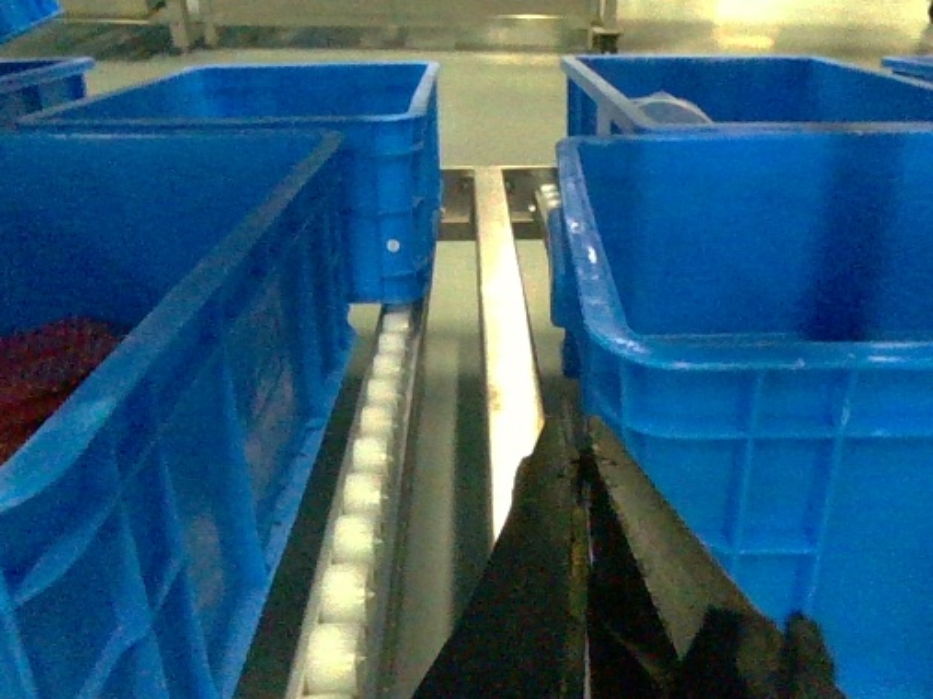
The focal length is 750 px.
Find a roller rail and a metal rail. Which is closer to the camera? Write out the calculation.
Roller rail: pixel (357, 468), depth ≈ 43.9 cm
Metal rail: pixel (505, 320), depth ≈ 61.7 cm
Compare the depths: 43.9 < 61.7
Closer to the camera: roller rail
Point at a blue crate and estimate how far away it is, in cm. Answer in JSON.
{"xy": [100, 374], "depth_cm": 21.0}
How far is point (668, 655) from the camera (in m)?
0.07
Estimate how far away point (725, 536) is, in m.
0.26
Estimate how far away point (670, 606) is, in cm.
6.8
